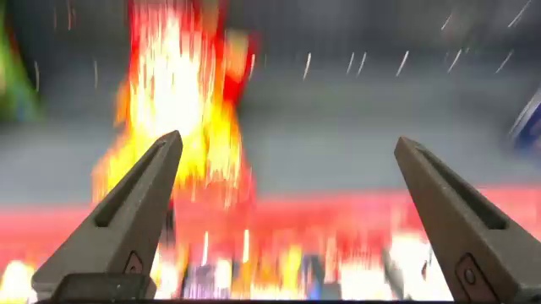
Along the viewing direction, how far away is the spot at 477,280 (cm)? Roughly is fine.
8 centimetres
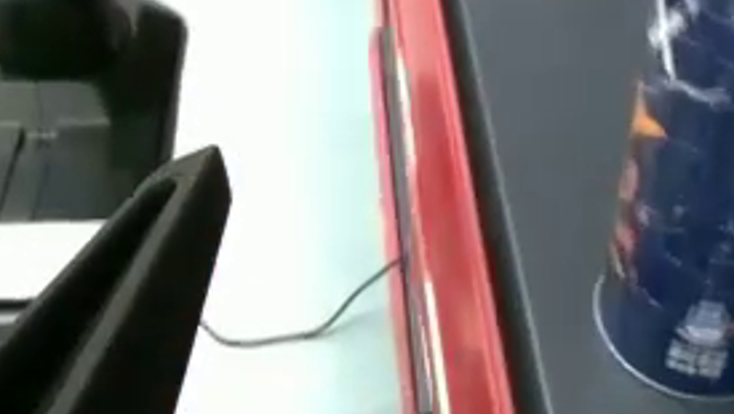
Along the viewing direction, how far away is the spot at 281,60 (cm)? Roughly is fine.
193 centimetres
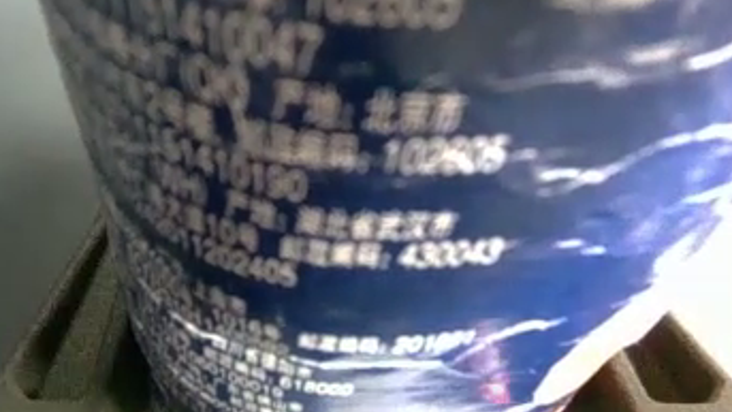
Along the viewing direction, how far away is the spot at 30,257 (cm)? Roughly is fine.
16 centimetres
